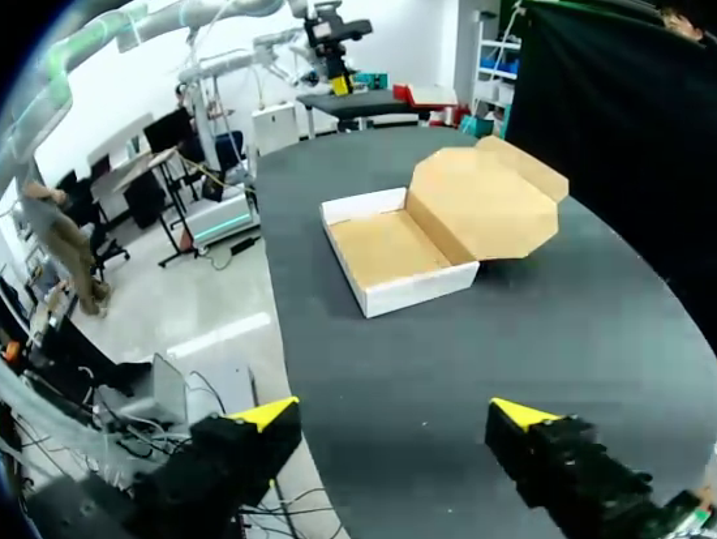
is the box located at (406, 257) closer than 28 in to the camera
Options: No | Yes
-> Yes
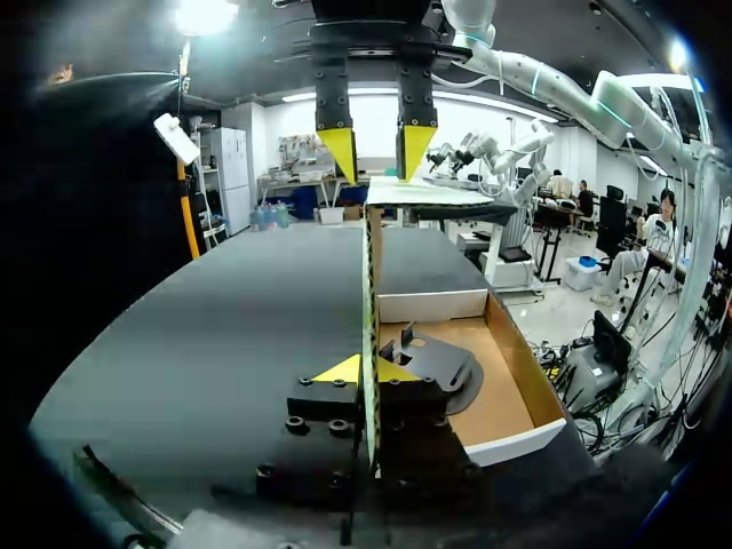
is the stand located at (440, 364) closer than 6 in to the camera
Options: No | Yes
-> No
